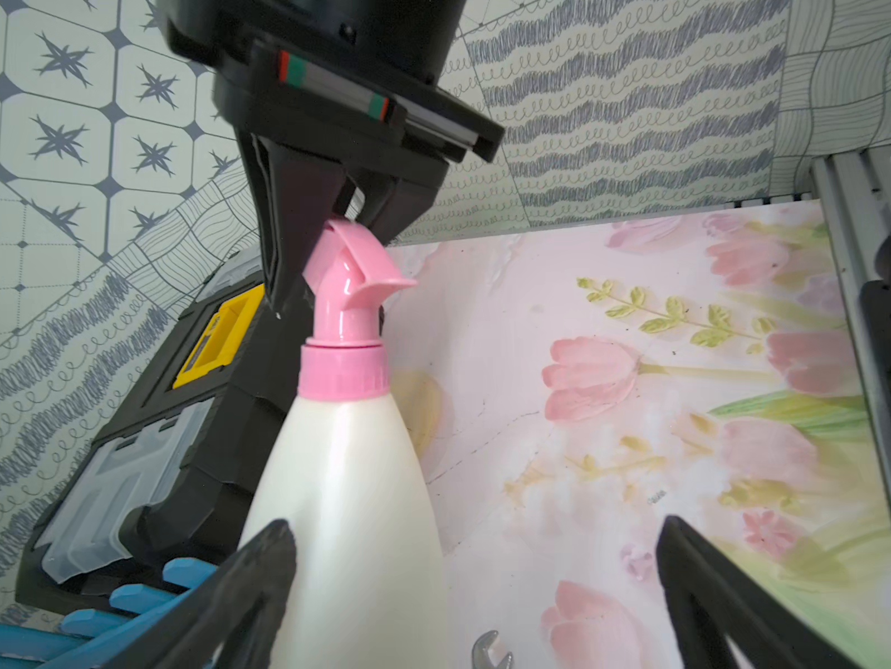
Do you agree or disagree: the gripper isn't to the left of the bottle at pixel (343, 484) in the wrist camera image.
Agree
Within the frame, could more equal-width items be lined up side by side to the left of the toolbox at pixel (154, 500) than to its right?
No
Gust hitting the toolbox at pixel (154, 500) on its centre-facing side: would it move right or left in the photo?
Left
